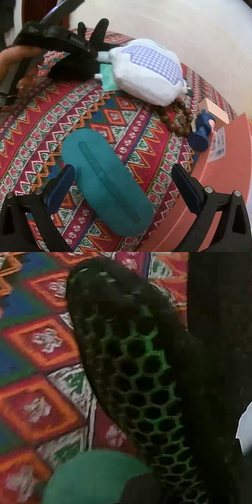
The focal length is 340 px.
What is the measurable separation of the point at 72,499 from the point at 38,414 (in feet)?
0.167

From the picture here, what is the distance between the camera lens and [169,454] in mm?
63

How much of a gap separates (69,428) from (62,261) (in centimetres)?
11.4

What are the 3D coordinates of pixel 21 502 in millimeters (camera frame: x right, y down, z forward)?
(-45, 50, 127)

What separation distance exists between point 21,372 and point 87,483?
0.070 metres

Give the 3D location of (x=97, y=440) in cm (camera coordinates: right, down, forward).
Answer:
(-1.3, 2.8, 14.9)

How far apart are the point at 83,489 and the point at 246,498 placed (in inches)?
2.34

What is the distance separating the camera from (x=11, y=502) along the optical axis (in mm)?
126

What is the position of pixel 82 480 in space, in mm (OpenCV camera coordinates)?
(-16, 36, 115)

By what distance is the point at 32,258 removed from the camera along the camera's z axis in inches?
8.09

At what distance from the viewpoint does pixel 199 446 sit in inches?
2.46

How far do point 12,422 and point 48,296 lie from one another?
79mm

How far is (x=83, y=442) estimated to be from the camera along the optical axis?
0.485 feet

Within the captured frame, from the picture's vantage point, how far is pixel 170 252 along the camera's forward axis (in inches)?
9.54

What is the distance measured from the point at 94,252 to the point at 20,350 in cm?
9.5

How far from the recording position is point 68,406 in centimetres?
15.6

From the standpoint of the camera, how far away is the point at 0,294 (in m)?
0.183

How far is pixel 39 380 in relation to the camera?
160 mm
